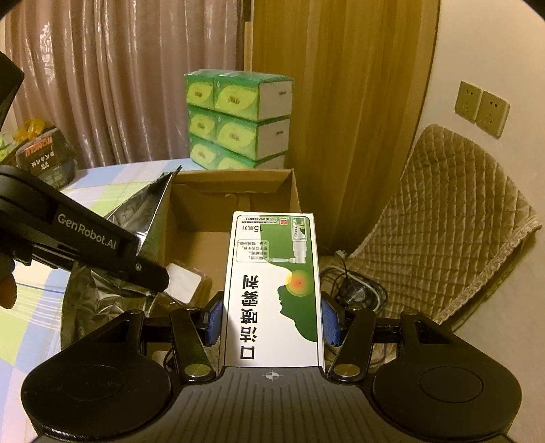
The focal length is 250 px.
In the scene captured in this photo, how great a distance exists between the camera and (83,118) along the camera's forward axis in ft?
3.809

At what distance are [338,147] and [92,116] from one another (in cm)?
145.4

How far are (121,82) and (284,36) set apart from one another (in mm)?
1190

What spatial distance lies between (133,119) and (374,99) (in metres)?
1.379

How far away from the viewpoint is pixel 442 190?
49.9 centimetres

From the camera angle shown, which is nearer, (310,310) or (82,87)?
(310,310)

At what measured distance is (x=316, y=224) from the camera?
88.3 cm

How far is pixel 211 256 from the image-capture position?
0.422 metres

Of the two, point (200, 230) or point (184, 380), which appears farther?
point (200, 230)

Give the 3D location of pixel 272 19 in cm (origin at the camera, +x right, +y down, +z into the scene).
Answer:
(0.2, -50.3, 43.4)

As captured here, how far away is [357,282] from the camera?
0.742 metres

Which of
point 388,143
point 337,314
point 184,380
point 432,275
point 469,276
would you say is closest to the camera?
point 184,380

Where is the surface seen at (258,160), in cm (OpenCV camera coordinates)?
(-2.6, -14.8, 48.3)

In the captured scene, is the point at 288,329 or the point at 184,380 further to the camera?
the point at 288,329

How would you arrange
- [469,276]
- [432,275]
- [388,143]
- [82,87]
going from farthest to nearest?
[82,87] > [388,143] > [432,275] > [469,276]

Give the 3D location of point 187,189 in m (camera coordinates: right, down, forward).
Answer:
(-0.137, -0.075, 0.395)

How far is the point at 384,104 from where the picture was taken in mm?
596

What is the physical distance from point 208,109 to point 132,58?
43.86 inches

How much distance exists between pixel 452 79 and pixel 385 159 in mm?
343

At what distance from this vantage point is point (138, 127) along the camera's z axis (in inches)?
52.40

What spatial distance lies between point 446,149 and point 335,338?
59.4 cm

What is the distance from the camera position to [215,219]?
43.9 centimetres

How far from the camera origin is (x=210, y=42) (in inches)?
41.35
